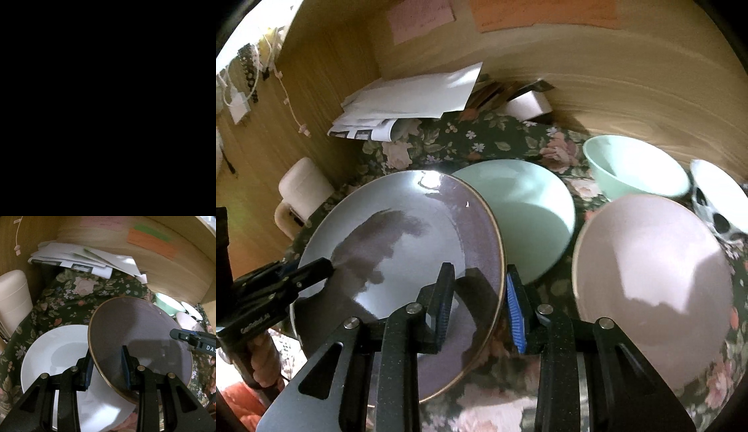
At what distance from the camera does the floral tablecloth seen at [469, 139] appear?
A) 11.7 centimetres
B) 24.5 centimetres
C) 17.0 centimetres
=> B
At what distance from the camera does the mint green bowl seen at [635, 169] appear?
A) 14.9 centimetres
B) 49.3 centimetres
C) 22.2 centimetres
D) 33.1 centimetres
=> C
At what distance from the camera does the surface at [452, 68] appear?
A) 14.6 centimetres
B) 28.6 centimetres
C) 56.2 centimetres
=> B
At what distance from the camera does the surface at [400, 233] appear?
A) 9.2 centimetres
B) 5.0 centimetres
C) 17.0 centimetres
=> C
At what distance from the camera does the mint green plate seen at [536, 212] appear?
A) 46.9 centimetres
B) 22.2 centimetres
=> B
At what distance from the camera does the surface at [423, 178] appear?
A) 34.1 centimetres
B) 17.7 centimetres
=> B
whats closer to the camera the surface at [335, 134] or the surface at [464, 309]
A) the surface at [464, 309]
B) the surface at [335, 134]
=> A
